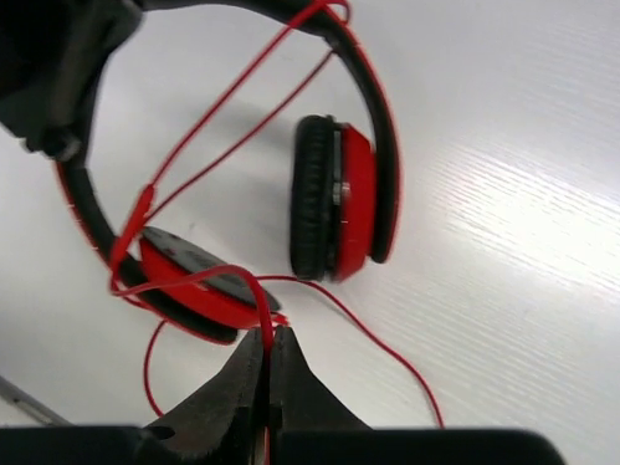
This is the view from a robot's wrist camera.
The true width of the dark ear cup located at x=313, y=168 is 19 mm.
The overall length of the dark ear cup located at x=313, y=168 works out to 83 mm.
In camera coordinates, the dark ear cup located at x=313, y=168 has a depth of 234 mm.
The range from the camera to the headphones located at x=346, y=178 is 232 mm.
